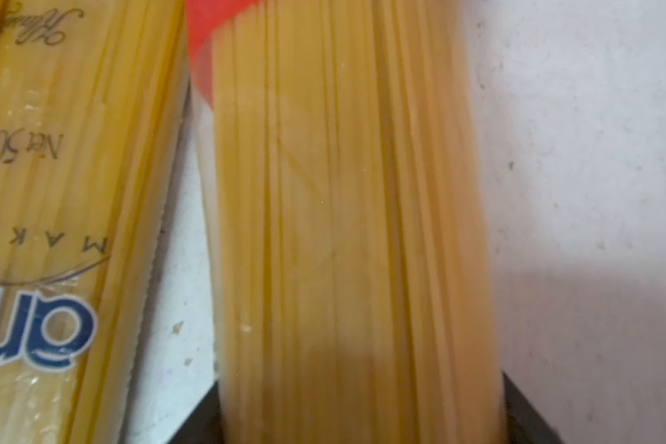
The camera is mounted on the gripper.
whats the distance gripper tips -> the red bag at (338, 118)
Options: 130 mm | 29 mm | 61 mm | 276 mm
61 mm
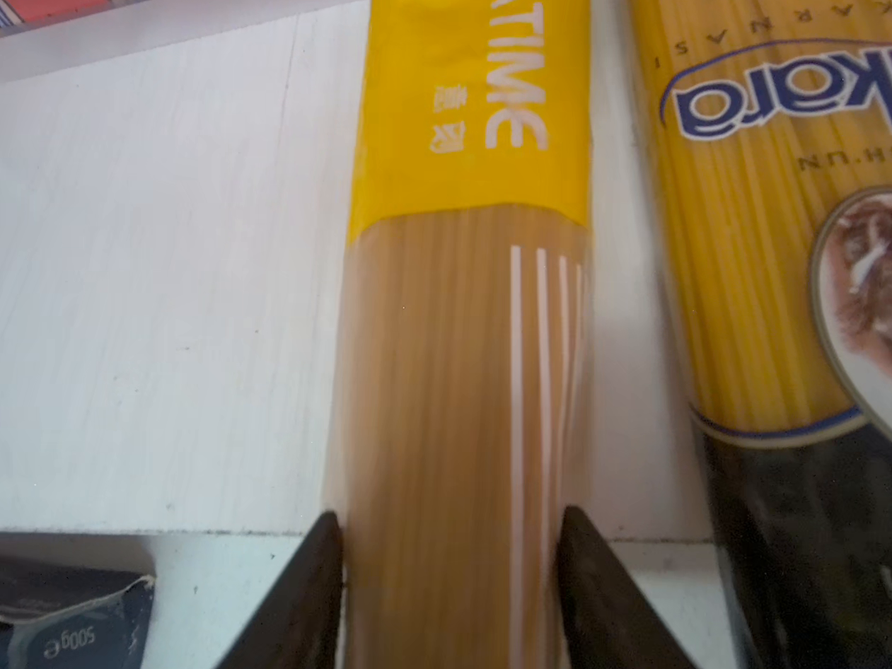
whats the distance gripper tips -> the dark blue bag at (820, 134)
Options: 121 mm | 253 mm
121 mm
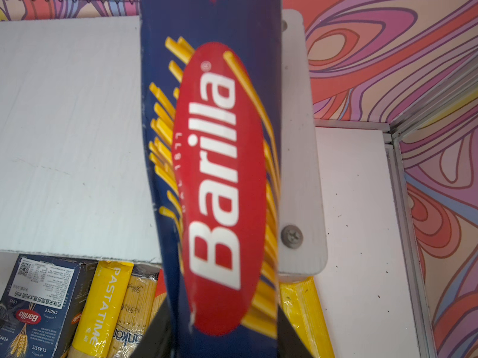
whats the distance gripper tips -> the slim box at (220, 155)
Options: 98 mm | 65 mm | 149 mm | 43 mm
65 mm
